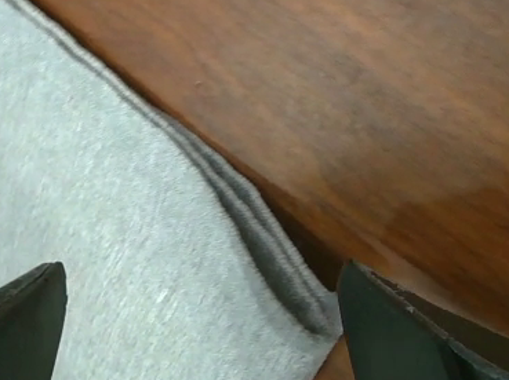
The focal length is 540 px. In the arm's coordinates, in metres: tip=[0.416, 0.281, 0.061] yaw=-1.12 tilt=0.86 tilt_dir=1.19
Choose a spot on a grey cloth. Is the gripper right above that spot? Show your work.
Grey cloth: pixel (202, 326)
Going straight down, the gripper lands at: (287, 230)
Offset right in the image ≈ -0.038 m
Offset up in the image ≈ -0.051 m
Image right, in the arm's axes = (cos(yaw), sin(yaw)) = (cos(-1.12), sin(-1.12)) = (0.436, -0.900)
Image up, in the arm's axes = (-sin(yaw), cos(yaw)) = (0.900, 0.436)
Move = offset right · image right + offset up · image up = -0.038 · (0.436, -0.900) + (-0.051) · (0.900, 0.436) = (-0.062, 0.012) m
Goal = tip + move = (0.416, 0.281) + (-0.062, 0.012) = (0.354, 0.293) m
Length of the move = √((-0.062)² + 0.012²) = 0.063 m
Lined up (within 0.02 m)? 0.063 ≥ 0.02, so no
